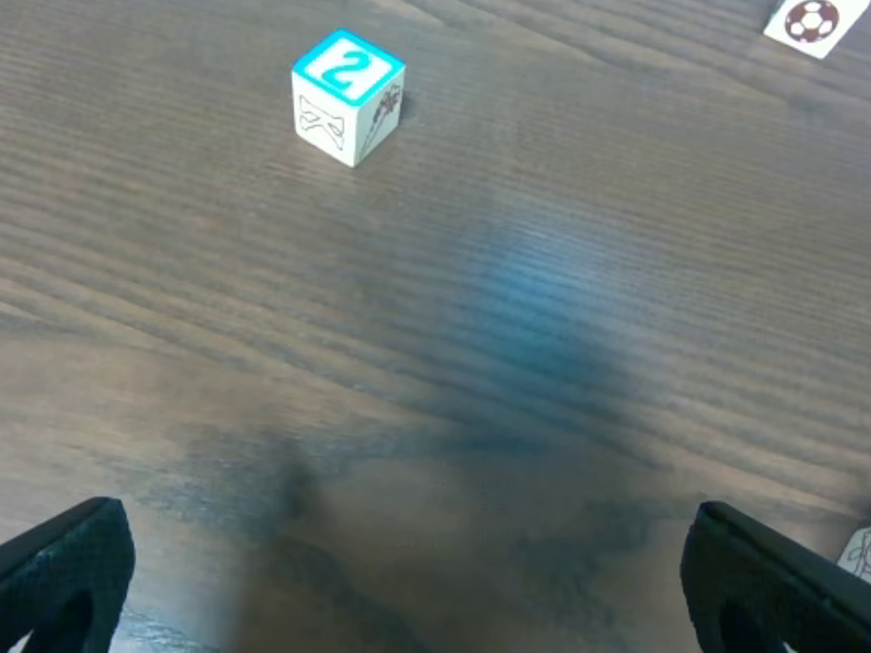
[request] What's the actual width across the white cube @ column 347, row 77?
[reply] About 0.04 m.
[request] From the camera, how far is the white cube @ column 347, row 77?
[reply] About 0.21 m.
